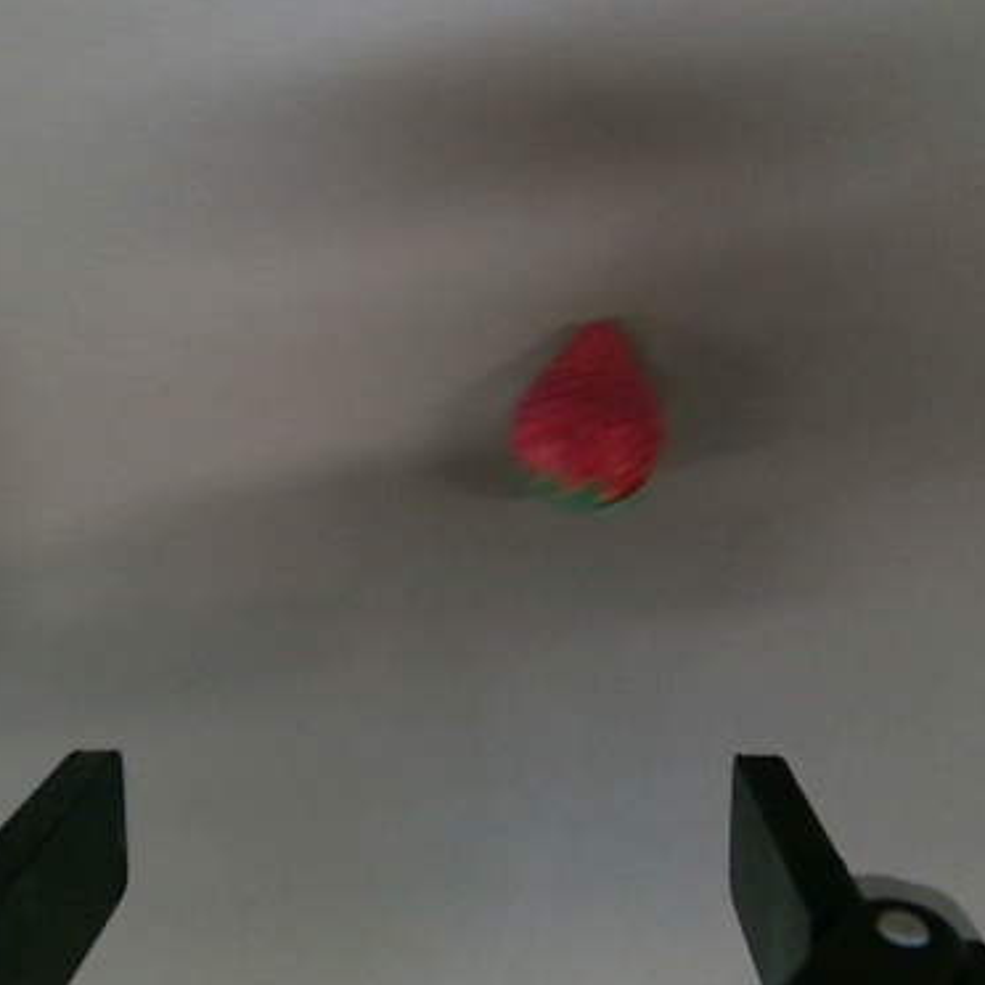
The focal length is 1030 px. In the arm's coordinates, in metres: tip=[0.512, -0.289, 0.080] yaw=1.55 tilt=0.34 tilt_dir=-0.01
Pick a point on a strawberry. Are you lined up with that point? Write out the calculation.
Strawberry: pixel (589, 417)
Spot straight below the gripper: (447, 501)
Error right in the image ≈ 0.031 m
Error up in the image ≈ 0.031 m
Image right, in the arm's axes = (cos(yaw), sin(yaw)) = (cos(1.55), sin(1.55)) = (0.021, 1.000)
Image up, in the arm's axes = (-sin(yaw), cos(yaw)) = (-1.000, 0.021)
Move = error right × image right + error up × image up = 0.031 × (0.021, 1.000) + 0.031 × (-1.000, 0.021) = (-0.030, 0.032) m
New position = tip + move = (0.512, -0.289) + (-0.030, 0.032) = (0.482, -0.257) m
Length of the move = √((-0.030)² + 0.032²) = 0.044 m
Lined up (within 0.02 m)? 0.044 ≥ 0.02, so no
